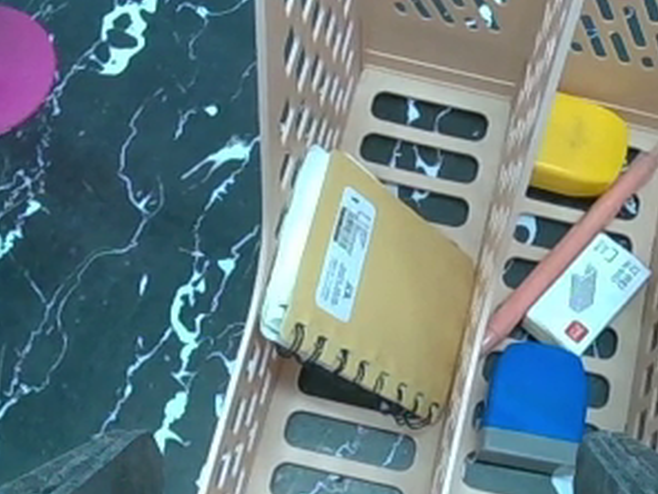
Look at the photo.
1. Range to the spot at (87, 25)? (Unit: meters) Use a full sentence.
The estimated depth of the spot at (87, 25) from the camera is 0.472 meters.
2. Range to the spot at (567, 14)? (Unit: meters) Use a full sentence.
The estimated depth of the spot at (567, 14) from the camera is 0.221 meters.
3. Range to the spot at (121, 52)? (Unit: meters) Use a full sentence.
The estimated depth of the spot at (121, 52) from the camera is 0.465 meters.
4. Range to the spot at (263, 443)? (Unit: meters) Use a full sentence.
The estimated depth of the spot at (263, 443) from the camera is 0.379 meters.
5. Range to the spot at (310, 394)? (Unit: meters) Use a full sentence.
The estimated depth of the spot at (310, 394) from the camera is 0.389 meters.
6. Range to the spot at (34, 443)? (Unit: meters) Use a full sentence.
The estimated depth of the spot at (34, 443) from the camera is 0.389 meters.
